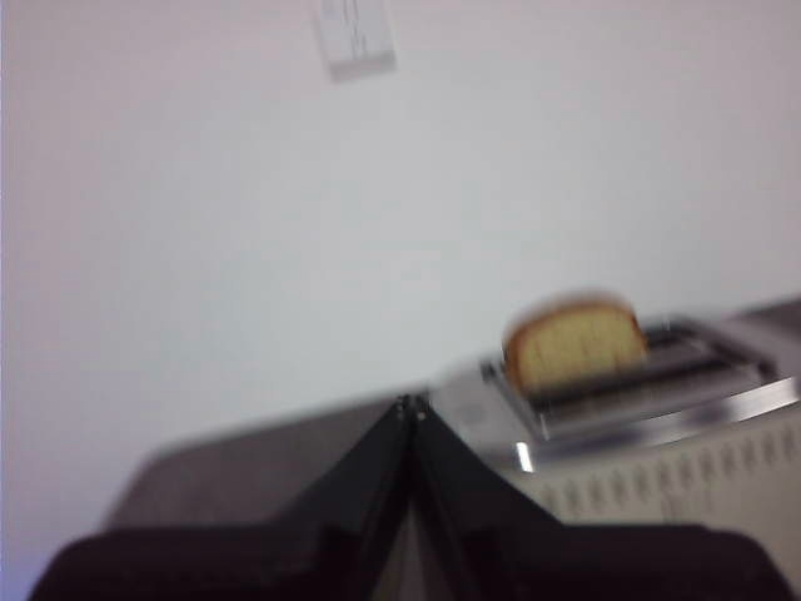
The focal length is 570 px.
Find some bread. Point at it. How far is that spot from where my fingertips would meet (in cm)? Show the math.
Where the fingertips would meet: at (414, 437), depth: about 12.3 cm
Bread: at (585, 337), depth: about 41.4 cm
Ahead = object depth - fingertip depth = 41.4 - 12.3 = 29.1 cm
Right of the fingertips: about 12.7 cm
Down from the fingertips: about -0.3 cm
Total distance = sqrt(ahead^2 + right^2 + down^2) = sqrt(29.1^2 + 12.7^2 + (-0.3)^2) = 31.8 cm
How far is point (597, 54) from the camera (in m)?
0.773
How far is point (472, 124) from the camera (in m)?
0.787
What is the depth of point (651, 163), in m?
0.814
